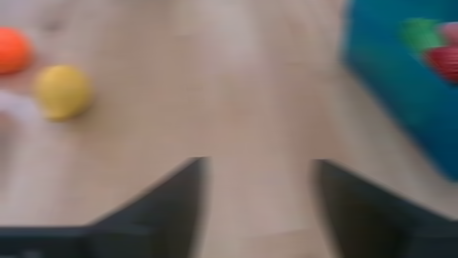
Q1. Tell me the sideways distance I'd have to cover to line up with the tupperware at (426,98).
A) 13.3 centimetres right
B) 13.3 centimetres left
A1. A

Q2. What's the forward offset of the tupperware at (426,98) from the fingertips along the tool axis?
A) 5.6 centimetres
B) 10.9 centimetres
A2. B

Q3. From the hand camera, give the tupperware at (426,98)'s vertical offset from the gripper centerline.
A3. 0.5 centimetres up.

